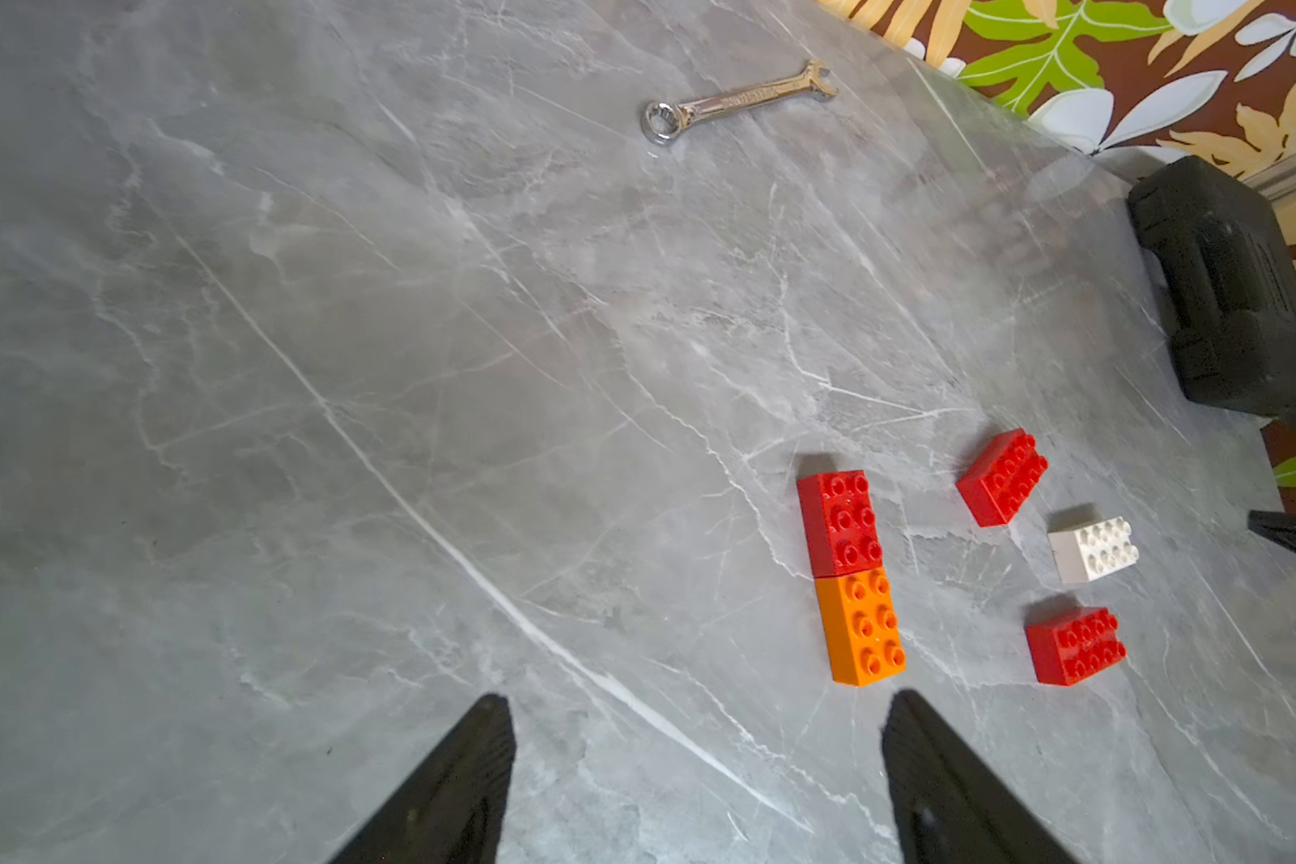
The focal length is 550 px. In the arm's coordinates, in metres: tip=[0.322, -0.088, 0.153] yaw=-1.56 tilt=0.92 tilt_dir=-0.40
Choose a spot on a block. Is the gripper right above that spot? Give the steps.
Block: pixel (865, 649)
Where the gripper would land: (530, 676)
Gap right in the picture ≈ 0.155 m
Gap up in the picture ≈ 0.006 m
Picture right, in the arm's axes = (cos(yaw), sin(yaw)) = (cos(-1.56), sin(-1.56)) = (0.011, -1.000)
Picture up, in the arm's axes = (-sin(yaw), cos(yaw)) = (1.000, 0.011)
Move = gap right · picture right + gap up · picture up = 0.155 · (0.011, -1.000) + 0.006 · (1.000, 0.011) = (0.008, -0.155) m
Target = tip + move = (0.322, -0.088) + (0.008, -0.155) = (0.330, -0.243) m
Length of the move = √(0.008² + (-0.155)²) = 0.155 m
Lined up (within 0.02 m)? 0.155 ≥ 0.02, so no
